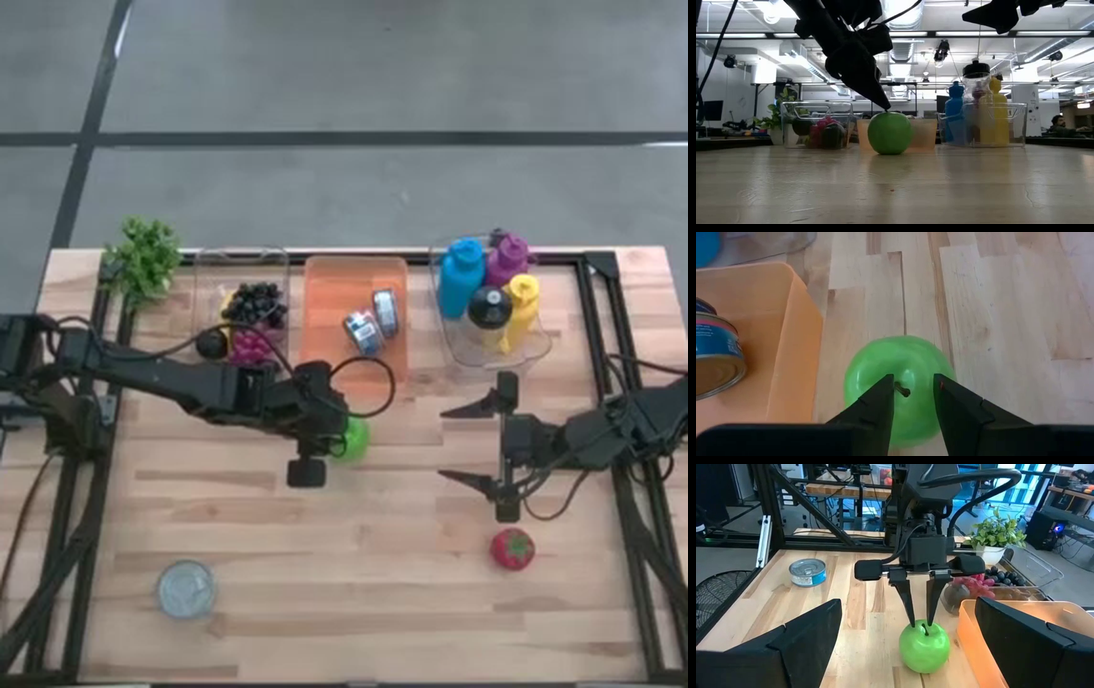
- the green apple at x=911, y=364 from fingertips, gripper axes: 2 mm left, 3 mm up, 13 mm forward
- forward TCP travel left to the orange tray at x=789, y=356: 40 mm
- L/R of the orange tray at x=789, y=356 w.r.t. gripper: left
